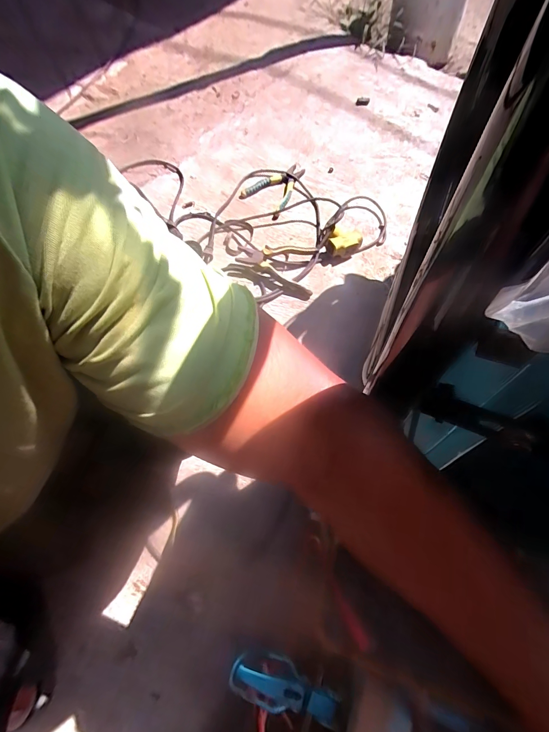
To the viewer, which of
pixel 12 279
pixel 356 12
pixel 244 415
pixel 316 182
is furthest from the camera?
pixel 356 12

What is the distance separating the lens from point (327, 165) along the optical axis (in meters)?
1.022

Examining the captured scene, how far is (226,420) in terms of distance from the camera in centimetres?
18.4

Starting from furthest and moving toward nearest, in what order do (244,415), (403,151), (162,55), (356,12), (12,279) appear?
(356,12) → (162,55) → (403,151) → (244,415) → (12,279)

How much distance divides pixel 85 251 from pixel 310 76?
1553 millimetres

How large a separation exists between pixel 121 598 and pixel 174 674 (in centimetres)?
13.4

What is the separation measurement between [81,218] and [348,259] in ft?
2.637

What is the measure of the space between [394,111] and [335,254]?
0.770 m

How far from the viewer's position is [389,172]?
1041 millimetres

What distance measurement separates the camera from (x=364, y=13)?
1573 mm

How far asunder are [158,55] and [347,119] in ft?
2.434

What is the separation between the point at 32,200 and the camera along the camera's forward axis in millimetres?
142

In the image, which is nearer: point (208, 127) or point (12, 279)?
point (12, 279)

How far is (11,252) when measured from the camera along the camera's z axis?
13.9cm

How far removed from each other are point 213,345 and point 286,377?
45 millimetres

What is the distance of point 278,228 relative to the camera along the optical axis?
0.909 m

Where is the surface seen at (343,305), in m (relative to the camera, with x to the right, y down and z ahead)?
(0.166, -0.145, 0.856)

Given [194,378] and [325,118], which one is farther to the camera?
[325,118]

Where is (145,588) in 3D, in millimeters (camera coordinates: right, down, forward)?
(-205, 351, 564)

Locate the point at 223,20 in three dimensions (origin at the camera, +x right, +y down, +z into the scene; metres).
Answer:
(-0.201, -1.355, 1.400)

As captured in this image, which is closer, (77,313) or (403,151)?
(77,313)

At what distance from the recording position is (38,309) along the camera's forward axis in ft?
0.518

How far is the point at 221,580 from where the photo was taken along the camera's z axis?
585 millimetres
